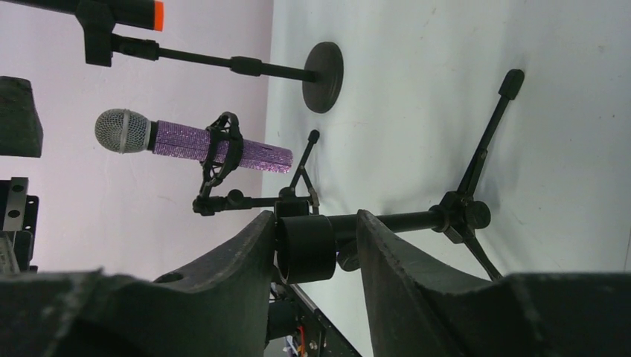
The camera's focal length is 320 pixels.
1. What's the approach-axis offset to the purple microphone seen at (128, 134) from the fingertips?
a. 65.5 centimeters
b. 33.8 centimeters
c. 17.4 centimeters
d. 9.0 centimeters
c. 17.4 centimeters
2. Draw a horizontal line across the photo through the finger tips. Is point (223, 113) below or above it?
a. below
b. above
b. above
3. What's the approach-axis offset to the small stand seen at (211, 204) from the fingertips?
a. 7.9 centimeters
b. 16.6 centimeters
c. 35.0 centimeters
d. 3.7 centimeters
b. 16.6 centimeters
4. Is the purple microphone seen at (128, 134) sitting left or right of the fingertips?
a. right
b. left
b. left
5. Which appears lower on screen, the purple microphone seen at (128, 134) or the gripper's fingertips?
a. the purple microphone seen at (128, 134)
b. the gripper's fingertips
b. the gripper's fingertips
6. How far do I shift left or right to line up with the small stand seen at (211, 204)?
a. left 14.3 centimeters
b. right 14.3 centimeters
a. left 14.3 centimeters
